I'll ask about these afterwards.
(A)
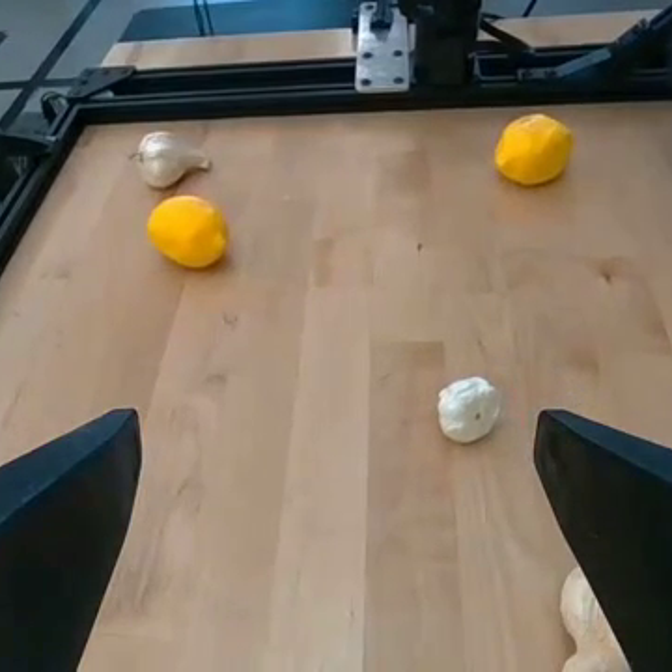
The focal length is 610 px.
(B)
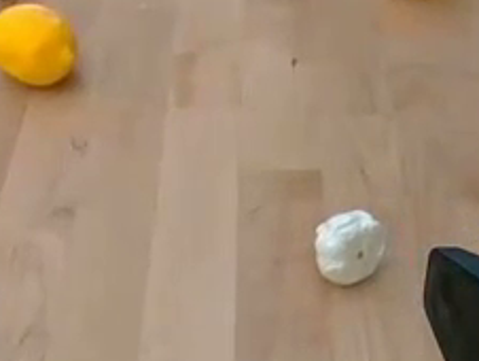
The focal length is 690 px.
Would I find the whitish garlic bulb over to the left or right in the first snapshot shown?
right
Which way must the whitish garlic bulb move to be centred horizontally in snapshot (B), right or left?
left
